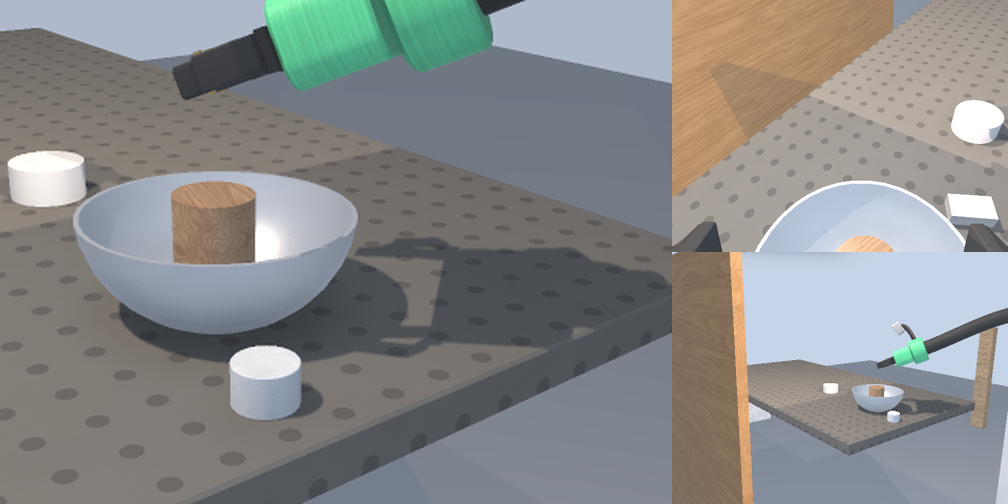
Estimate depth: the block located at <971, 209>. (Unit: inches)

9.1 inches

Estimate depth: the cap located at <976, 121>. (Unit: inches)

11.8 inches

Estimate depth: the spot at pixel <708, 162>. (Unit: inches)

24.2 inches

Estimate depth: the spot at pixel <952, 18>. (Unit: inches)

24.0 inches

Estimate depth: the spot at pixel <721, 23>. (Unit: inches)

20.4 inches

Estimate depth: the spot at pixel <687, 195>. (Unit: inches)

12.0 inches

Work out how far the block located at <971, 209> is from the spot at pixel <804, 179>. (Unit: inches)

7.3 inches

